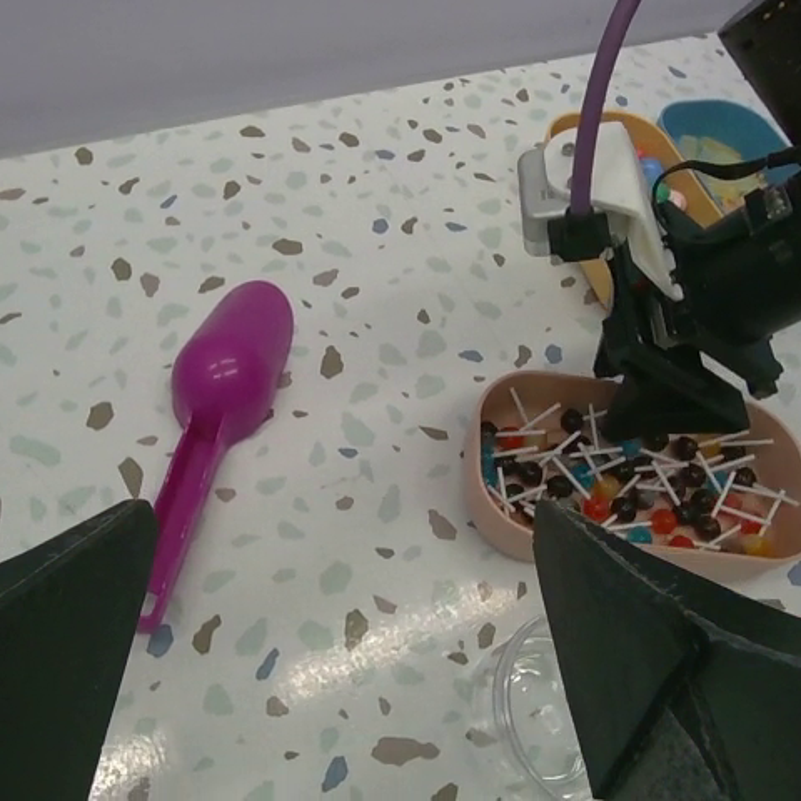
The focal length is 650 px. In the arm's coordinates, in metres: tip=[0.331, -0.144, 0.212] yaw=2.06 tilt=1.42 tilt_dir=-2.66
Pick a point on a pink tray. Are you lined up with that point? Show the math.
Pink tray: pixel (780, 463)
Where the gripper would land if it went straight down: (322, 678)
Gap right in the image: about 0.259 m
Gap up in the image: about 0.115 m
Image right, in the arm's axes = (cos(yaw), sin(yaw)) = (cos(2.06), sin(2.06)) = (-0.470, 0.883)
Image up, in the arm's axes = (-sin(yaw), cos(yaw)) = (-0.883, -0.470)
Move = gap right * image right + gap up * image up = 0.259 * (-0.470, 0.883) + 0.115 * (-0.883, -0.470) = (-0.223, 0.175) m
Goal = tip + move = (0.331, -0.144) + (-0.223, 0.175) = (0.108, 0.031) m
Length of the move = sqrt((-0.223)^2 + 0.175^2) = 0.283 m
Lined up (within 0.02 m)? 0.283 >= 0.02, so no
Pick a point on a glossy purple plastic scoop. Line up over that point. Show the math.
Glossy purple plastic scoop: pixel (227, 367)
Where the gripper would land if it went straight down: (322, 678)
Gap right in the image: about -0.058 m
Gap up in the image: about 0.149 m
Image right, in the arm's axes = (cos(yaw), sin(yaw)) = (cos(2.06), sin(2.06)) = (-0.470, 0.883)
Image up, in the arm's axes = (-sin(yaw), cos(yaw)) = (-0.883, -0.470)
Move = gap right * image right + gap up * image up = -0.058 * (-0.470, 0.883) + 0.149 * (-0.883, -0.470) = (-0.104, -0.121) m
Goal = tip + move = (0.331, -0.144) + (-0.104, -0.121) = (0.227, -0.265) m
Length of the move = sqrt((-0.104)^2 + (-0.121)^2) = 0.160 m
Lined up to begin with (within 0.02 m)? 0.160 >= 0.02, so no
